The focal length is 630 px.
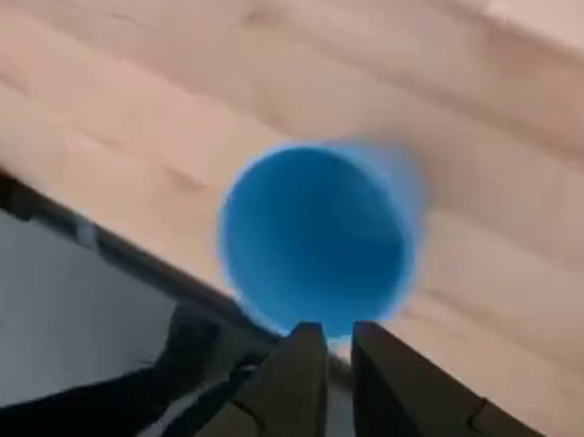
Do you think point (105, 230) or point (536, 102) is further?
point (105, 230)

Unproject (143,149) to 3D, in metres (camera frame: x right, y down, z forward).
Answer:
(-0.086, -0.040, 0.366)

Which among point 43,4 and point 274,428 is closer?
point 274,428

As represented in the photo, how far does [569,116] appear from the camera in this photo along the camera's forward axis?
285 millimetres

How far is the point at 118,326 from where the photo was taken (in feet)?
4.797

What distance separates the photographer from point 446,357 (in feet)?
1.078

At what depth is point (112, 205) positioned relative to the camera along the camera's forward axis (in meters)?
0.381

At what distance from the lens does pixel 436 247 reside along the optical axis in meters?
0.319

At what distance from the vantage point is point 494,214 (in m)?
0.306

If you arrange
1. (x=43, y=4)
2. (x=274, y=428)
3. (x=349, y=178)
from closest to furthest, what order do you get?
1. (x=274, y=428)
2. (x=349, y=178)
3. (x=43, y=4)

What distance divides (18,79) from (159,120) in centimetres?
10.2

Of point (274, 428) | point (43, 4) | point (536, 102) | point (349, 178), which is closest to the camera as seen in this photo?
point (274, 428)

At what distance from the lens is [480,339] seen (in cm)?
32.1

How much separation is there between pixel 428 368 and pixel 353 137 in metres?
0.246

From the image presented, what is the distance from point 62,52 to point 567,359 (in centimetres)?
32.6

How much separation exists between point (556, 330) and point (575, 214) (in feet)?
0.192

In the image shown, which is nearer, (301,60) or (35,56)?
(301,60)

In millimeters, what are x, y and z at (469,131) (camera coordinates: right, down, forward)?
(85, -41, 302)

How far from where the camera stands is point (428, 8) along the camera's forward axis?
0.972 ft

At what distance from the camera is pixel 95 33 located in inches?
14.20

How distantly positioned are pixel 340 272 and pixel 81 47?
0.199 metres

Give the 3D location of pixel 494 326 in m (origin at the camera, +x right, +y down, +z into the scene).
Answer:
(0.103, 0.055, 0.317)

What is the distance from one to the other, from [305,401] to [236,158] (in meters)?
0.281
